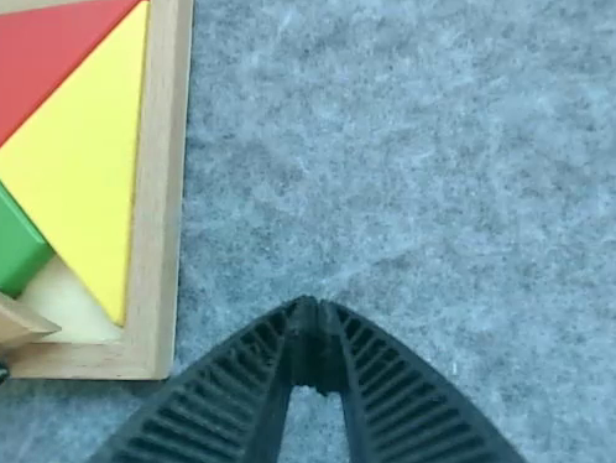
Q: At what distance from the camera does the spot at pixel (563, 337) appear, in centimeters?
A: 12.8
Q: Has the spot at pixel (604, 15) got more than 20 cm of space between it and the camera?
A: no
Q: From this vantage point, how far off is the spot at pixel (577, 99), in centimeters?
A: 13.5
